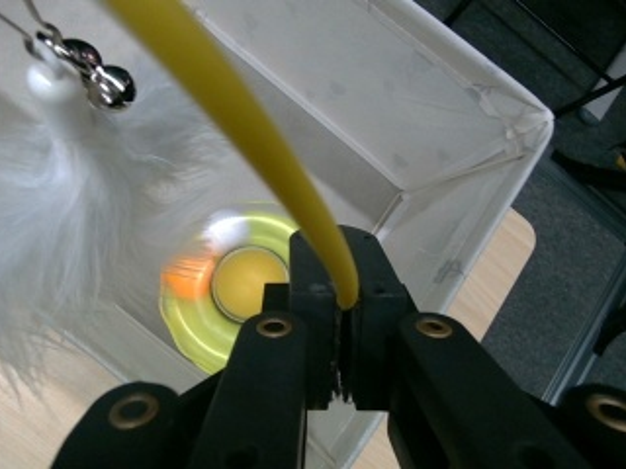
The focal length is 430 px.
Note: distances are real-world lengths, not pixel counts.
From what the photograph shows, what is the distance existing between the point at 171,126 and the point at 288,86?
0.412 ft

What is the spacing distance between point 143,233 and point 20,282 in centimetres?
11.1

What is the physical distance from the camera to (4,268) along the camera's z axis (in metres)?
0.35

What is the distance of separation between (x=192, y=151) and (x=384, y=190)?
0.20 m

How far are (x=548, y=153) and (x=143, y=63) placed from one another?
3.890 ft

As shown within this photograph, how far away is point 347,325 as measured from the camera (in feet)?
0.28

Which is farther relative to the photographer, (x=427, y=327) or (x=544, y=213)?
(x=544, y=213)

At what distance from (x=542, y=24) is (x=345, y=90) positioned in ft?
4.06

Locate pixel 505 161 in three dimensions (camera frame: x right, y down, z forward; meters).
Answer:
(0.132, -0.051, 0.299)

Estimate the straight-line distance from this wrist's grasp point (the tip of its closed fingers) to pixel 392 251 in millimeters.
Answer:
280

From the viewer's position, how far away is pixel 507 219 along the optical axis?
0.48 m

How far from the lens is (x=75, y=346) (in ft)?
1.19

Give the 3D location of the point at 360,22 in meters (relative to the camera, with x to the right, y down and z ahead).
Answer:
(0.035, -0.156, 0.314)

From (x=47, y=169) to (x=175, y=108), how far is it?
12.8 cm

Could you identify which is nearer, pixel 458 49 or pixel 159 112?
pixel 458 49

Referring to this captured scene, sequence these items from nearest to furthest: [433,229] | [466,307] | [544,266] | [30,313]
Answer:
[433,229], [30,313], [466,307], [544,266]

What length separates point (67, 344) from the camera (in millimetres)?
362

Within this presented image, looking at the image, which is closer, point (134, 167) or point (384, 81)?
point (384, 81)

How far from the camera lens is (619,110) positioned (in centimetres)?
134.4

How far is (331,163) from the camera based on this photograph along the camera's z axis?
1.431 feet

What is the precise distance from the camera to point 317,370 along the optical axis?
0.08 meters

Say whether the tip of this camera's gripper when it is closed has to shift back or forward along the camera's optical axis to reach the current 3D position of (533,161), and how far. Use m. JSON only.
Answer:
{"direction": "forward", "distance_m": 0.154}

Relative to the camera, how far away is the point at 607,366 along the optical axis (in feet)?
3.92

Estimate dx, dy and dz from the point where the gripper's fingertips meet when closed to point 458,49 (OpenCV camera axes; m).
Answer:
(0.090, -0.125, 0.164)

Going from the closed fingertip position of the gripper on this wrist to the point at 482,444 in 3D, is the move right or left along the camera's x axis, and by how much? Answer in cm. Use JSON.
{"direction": "right", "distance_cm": 1.6}

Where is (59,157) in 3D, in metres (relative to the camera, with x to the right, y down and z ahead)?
(-0.229, -0.070, 0.372)

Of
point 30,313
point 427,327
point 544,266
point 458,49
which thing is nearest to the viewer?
point 427,327
